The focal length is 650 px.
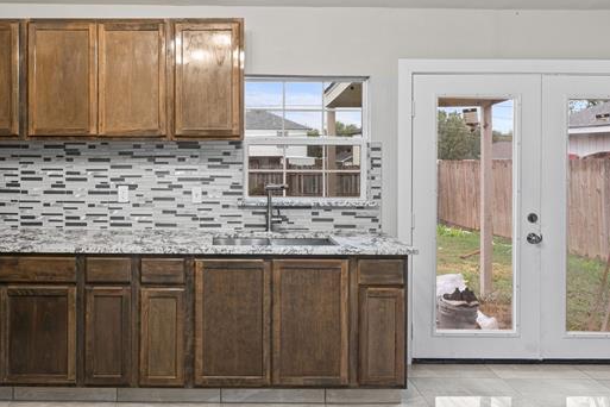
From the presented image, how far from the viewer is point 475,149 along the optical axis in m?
4.57

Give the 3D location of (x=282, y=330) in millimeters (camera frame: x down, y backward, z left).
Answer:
(695, -3762, 139)

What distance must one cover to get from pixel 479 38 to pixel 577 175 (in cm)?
114

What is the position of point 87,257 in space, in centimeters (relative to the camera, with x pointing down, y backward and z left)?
(30, -360, 122)

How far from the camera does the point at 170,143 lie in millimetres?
4231

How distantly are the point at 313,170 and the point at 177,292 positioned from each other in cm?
129

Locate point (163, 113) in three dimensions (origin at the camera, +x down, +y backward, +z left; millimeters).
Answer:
(-542, -3841, 856)

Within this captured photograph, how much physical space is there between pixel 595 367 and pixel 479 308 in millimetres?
823

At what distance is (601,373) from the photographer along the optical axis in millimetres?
4609

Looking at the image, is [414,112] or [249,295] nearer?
[249,295]

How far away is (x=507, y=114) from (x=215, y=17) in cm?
207

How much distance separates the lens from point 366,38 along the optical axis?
438 centimetres

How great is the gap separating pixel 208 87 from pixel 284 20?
80 centimetres

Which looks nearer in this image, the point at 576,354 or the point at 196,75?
the point at 196,75

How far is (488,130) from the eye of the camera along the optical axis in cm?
457

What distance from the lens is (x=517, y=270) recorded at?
4.66 metres

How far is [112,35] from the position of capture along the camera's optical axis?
3.75 m

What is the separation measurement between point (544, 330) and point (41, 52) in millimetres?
3726

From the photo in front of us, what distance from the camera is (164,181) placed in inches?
168

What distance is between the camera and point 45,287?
3.57 meters
